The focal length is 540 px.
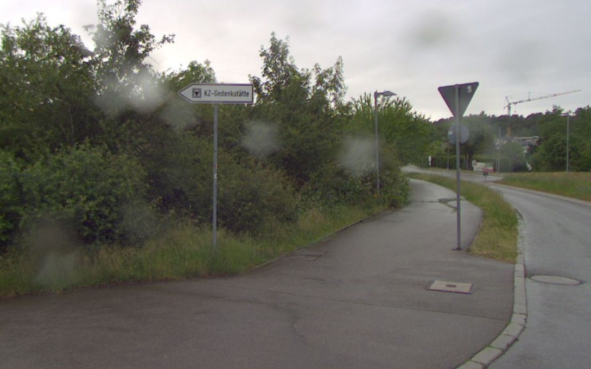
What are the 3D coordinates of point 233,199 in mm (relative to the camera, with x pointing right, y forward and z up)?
(-1346, 11549, -308)

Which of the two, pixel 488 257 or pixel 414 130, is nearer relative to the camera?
pixel 488 257

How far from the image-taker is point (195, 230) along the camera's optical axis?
10.5m

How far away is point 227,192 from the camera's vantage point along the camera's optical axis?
11459mm

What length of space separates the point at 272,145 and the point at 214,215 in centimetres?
568

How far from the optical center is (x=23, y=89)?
11.9 meters

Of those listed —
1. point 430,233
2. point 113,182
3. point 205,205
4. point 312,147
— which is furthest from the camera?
point 312,147

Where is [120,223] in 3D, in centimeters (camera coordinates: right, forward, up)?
(-325, 971, -71)

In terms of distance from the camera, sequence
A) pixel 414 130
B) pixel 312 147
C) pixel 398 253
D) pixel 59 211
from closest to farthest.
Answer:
pixel 59 211
pixel 398 253
pixel 312 147
pixel 414 130

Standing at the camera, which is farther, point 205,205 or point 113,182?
point 205,205

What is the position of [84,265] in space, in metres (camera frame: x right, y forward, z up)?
(-3.66, 8.93, -1.36)

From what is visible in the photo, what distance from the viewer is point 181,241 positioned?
1000 cm

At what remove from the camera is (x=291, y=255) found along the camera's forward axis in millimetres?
11291

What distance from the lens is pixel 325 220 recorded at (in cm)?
1644

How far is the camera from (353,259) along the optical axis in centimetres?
1052

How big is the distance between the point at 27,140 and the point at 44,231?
4.25 metres

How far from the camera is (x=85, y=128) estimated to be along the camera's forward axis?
12.4m

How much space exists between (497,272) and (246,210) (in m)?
5.44

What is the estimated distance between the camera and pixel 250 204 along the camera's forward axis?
1225cm

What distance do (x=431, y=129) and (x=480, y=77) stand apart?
1659 inches

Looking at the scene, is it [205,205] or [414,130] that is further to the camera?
[414,130]

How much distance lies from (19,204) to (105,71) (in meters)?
4.10

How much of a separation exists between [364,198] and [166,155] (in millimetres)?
10599
